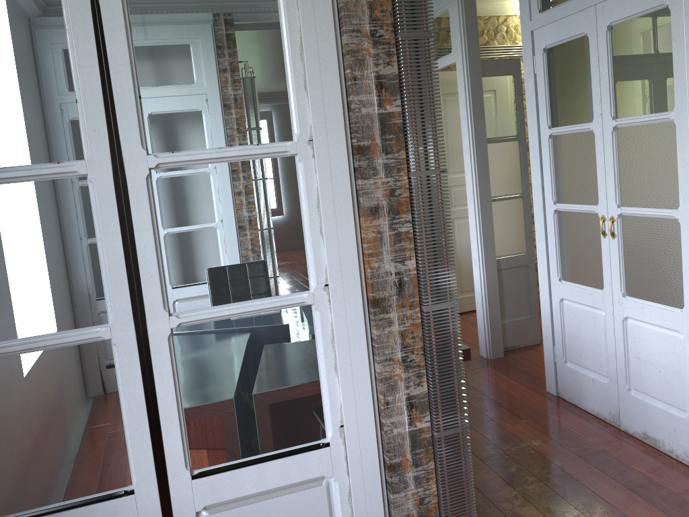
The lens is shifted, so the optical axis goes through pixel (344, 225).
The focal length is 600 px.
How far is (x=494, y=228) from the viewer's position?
445 cm

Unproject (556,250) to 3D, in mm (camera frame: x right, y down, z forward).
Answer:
(1237, 145, 3471)

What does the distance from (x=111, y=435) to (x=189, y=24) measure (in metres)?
1.11

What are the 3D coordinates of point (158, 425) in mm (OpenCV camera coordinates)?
(-503, 542, 1609)

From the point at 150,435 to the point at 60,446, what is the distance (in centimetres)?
22

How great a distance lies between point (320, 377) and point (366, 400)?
0.51ft

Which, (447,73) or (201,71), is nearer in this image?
(201,71)

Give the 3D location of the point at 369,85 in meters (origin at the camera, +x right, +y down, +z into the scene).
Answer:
(0.07, -0.40, 1.70)

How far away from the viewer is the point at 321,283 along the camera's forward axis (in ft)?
5.64

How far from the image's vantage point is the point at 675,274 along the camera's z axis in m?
2.69

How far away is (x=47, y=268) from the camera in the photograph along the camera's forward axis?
4.98 feet

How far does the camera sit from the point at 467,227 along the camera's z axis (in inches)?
223

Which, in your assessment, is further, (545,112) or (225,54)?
(545,112)

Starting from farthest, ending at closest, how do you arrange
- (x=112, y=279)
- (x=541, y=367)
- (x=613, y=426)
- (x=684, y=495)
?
(x=541, y=367) → (x=613, y=426) → (x=684, y=495) → (x=112, y=279)

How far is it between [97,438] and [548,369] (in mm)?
2859

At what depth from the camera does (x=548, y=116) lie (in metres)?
3.39

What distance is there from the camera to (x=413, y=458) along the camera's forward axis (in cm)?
182

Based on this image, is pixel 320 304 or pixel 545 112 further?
pixel 545 112

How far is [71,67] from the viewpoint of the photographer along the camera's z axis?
1.50 m

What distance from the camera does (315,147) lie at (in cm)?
167

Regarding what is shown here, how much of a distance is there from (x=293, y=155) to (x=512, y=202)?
313 centimetres

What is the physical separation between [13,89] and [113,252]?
0.47 metres

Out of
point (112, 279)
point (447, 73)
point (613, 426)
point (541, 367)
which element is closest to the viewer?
point (112, 279)
